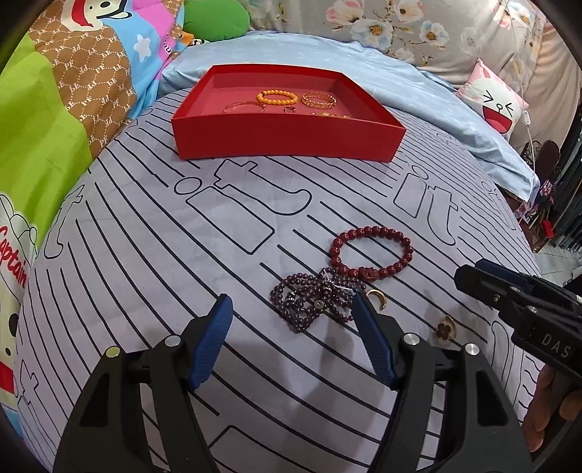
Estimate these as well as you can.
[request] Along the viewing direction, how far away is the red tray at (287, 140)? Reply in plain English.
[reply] 20.3 centimetres from the camera.
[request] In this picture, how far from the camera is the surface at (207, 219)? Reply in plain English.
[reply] Close to 16.3 centimetres.
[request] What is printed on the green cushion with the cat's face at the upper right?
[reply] That cushion is pink and white, not green.
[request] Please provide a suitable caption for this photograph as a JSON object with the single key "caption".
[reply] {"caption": "A robotic gripper reaches toward beaded jewellery laid out on a striped cloth."}
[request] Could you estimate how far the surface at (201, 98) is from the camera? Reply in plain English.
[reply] 25.2 centimetres or so.
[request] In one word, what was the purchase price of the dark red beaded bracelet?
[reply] Unknown
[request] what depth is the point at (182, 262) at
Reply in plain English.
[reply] It's roughly 14.1 centimetres from the lens.
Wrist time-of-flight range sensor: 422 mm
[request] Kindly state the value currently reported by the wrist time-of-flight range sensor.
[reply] The wrist time-of-flight range sensor reports 422 mm.
